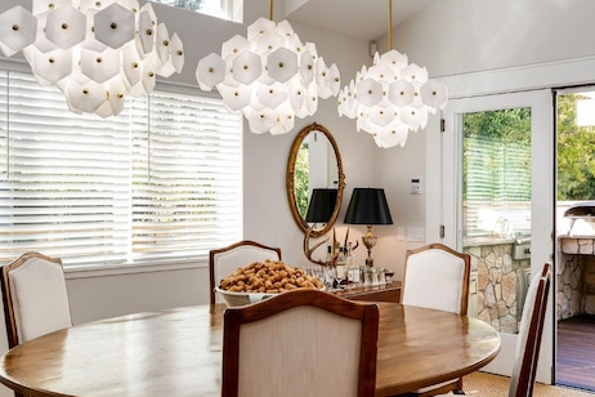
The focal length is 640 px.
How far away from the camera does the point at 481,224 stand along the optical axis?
484 centimetres

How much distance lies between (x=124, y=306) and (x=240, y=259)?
2.76 ft

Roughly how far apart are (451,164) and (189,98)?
81.4 inches

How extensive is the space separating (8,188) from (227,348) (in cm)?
239

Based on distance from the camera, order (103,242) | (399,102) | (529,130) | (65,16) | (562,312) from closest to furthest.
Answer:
(65,16), (399,102), (103,242), (529,130), (562,312)

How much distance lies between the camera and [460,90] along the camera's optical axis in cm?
485

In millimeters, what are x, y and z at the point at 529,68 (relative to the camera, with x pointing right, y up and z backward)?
(1618, 900, -4452)

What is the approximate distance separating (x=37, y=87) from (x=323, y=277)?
228 centimetres

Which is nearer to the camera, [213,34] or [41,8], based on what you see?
[41,8]

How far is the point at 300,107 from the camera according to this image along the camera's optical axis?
8.63ft

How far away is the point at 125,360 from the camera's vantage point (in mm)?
2036

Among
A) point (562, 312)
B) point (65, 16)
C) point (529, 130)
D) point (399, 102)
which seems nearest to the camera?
point (65, 16)

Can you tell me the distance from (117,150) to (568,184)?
6.79 m

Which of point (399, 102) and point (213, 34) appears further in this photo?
point (213, 34)

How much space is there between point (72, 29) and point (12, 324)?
4.51ft

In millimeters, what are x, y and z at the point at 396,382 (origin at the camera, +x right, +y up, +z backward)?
(279, -520, -1792)

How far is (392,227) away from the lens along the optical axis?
5374mm

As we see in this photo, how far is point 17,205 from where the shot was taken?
11.3ft

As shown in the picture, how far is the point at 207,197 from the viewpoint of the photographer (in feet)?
14.4

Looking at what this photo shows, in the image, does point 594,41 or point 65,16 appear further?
point 594,41

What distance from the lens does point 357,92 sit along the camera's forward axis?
9.45 ft

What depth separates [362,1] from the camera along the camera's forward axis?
15.6 ft

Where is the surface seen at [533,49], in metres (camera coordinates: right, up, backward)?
(1.64, 1.03, -4.44)
